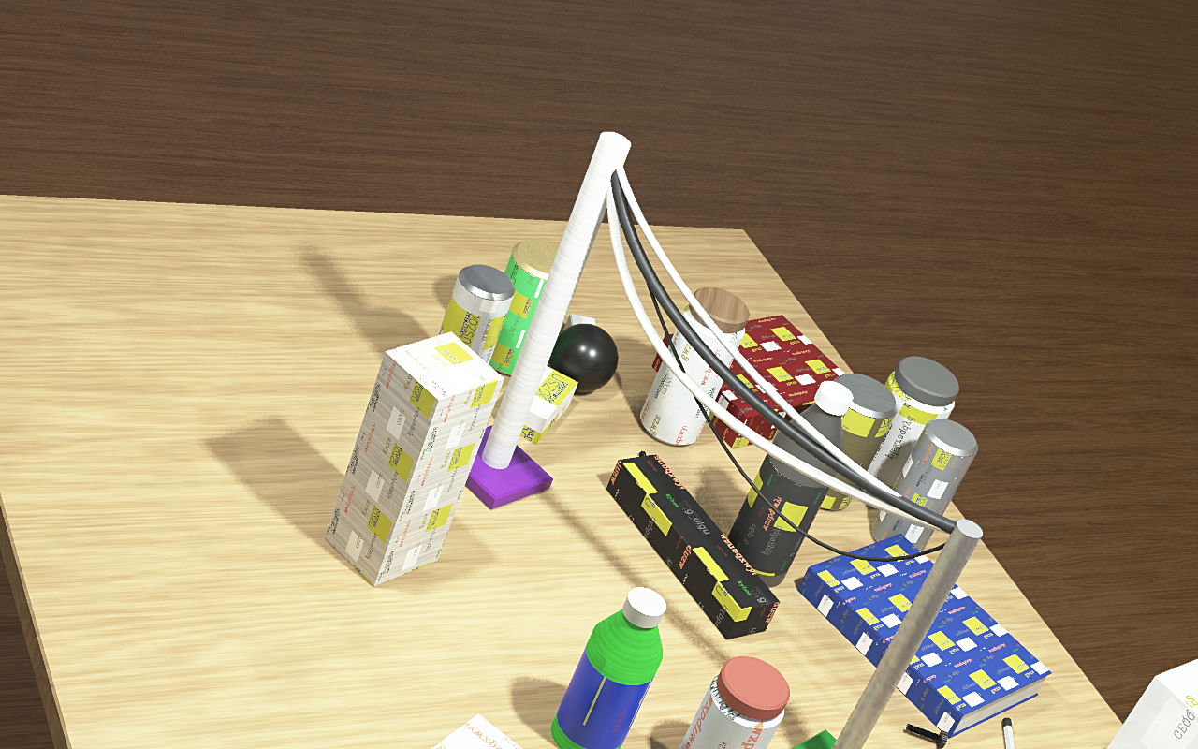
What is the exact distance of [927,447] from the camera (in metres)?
1.816

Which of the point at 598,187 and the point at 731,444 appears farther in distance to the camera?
the point at 731,444

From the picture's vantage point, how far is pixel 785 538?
174.0cm

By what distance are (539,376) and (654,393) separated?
0.208 metres

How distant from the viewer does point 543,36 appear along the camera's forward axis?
4.282 meters

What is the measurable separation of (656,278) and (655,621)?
0.951ft

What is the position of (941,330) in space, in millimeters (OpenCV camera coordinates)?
(655, -83, 3796)

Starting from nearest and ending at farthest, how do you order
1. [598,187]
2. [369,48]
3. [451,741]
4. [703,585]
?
[451,741] < [598,187] < [703,585] < [369,48]

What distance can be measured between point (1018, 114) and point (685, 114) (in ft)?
3.379

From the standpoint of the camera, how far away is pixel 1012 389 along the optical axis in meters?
3.701

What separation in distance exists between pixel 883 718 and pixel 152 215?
0.851 metres

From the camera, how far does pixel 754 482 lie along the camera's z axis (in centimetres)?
174.5

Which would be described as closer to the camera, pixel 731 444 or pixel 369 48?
pixel 731 444

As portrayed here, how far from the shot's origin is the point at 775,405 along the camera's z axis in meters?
1.944

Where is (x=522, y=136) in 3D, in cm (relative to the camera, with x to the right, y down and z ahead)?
(-14.9, -46.7, 388.4)

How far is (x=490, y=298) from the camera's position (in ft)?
5.785

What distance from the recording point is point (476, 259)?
2.063 meters
